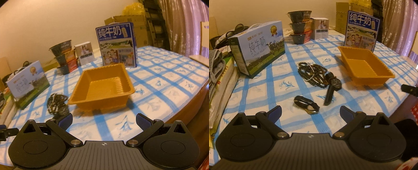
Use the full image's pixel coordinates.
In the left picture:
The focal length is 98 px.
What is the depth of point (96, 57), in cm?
95.1
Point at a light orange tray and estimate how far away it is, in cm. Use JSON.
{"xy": [83, 81], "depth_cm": 44.7}
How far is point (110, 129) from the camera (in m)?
0.26
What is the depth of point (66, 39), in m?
1.17
